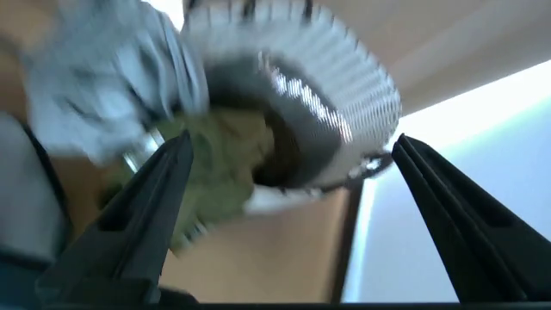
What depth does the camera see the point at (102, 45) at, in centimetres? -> 28.0 centimetres or so.
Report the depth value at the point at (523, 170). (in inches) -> Depth: 23.1 inches.
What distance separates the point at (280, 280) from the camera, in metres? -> It's 0.775 metres away.
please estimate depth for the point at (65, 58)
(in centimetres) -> 28.5 centimetres or so.
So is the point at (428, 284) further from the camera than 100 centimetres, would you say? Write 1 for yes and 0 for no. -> 0
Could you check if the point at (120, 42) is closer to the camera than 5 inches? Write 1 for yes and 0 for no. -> 0
